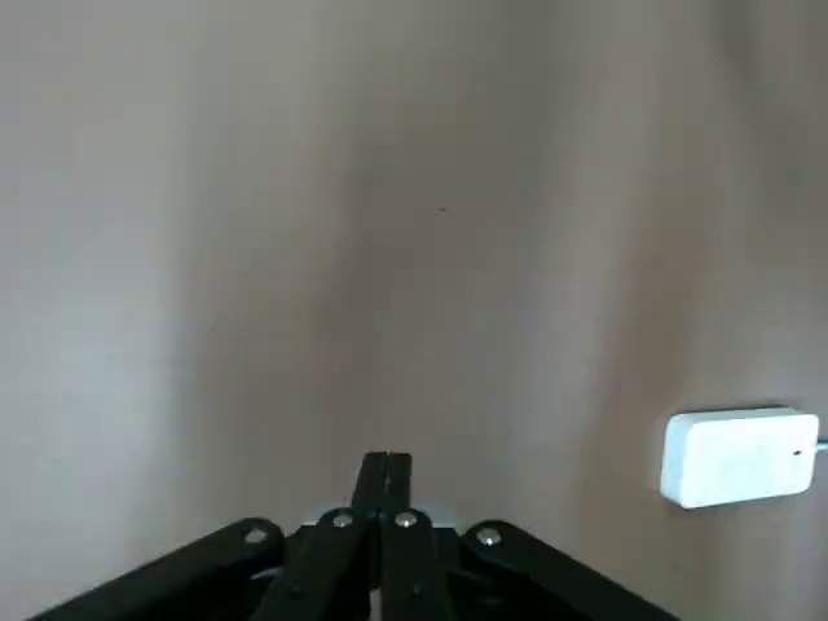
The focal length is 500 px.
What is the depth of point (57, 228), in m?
0.309
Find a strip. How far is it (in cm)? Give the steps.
Position in the image: (739, 456)
Edges: (739, 408), (746, 501)
Span in pixels = sqrt((746 - 739)^2 + (501 - 408)^2) = 93 px
True span: about 9.5 cm
Depth = focal length * true span / span in pixels = 500 * 9.5 / 93 = 51.1 cm
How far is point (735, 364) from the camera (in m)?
0.523
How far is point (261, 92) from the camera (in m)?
0.341
